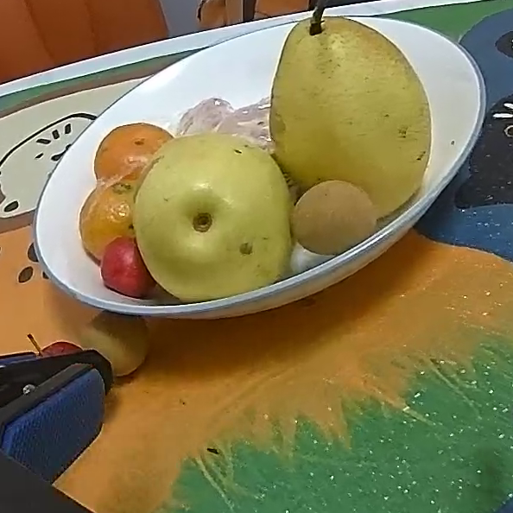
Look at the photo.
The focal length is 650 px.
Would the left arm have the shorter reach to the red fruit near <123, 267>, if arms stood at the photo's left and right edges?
yes
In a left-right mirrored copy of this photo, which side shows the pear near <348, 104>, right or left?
left
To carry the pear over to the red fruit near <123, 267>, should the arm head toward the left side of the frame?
yes
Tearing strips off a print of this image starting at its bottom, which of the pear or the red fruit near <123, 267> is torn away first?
the red fruit
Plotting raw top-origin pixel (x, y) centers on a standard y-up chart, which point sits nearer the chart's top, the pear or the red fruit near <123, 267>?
the red fruit
